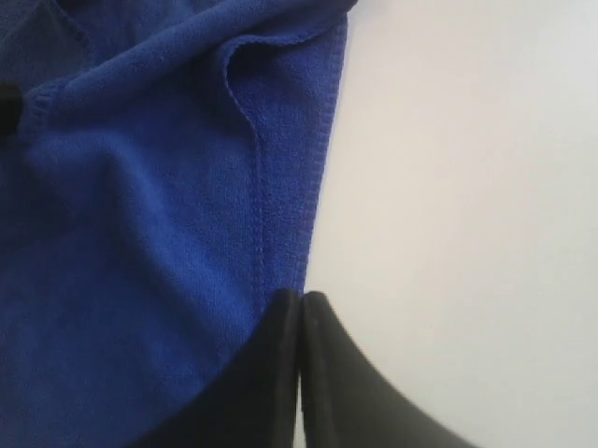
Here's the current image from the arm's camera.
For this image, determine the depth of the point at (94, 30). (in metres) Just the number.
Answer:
0.240
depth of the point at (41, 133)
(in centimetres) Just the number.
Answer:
22.0
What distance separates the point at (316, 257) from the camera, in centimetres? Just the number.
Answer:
21.5
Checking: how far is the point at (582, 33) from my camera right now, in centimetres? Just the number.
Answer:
21.3
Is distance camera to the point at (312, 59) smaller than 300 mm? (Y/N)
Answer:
Y
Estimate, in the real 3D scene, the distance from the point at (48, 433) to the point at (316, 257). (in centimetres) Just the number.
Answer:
14.5
